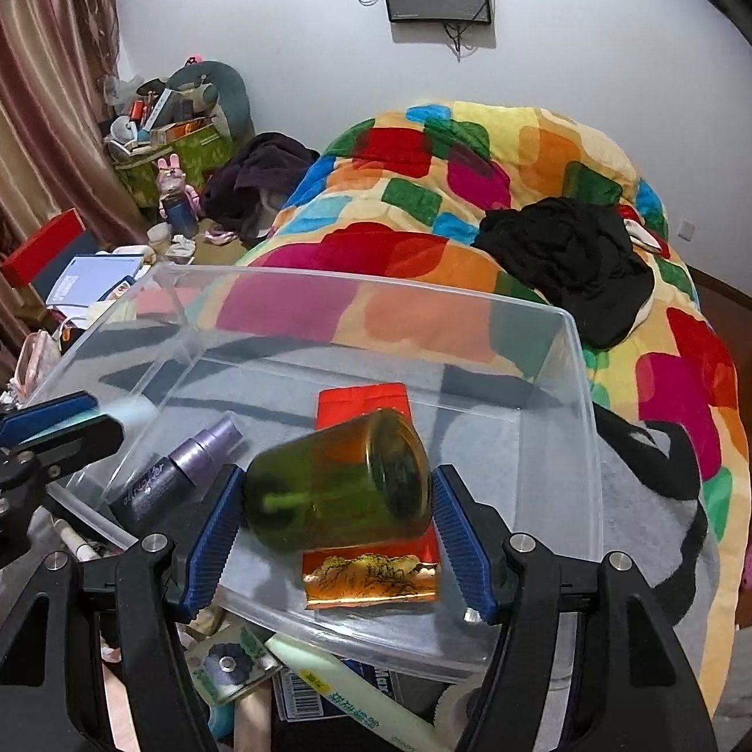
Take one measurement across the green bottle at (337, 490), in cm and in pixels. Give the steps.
Actual size ~ 3.7 cm
Edge pixels: (329, 426), (344, 546)
Apparent size = sqrt((344 - 329)**2 + (546 - 426)**2) = 121 px
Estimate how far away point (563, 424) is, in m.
0.128
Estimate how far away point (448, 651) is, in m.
0.117
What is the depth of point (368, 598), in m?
0.120
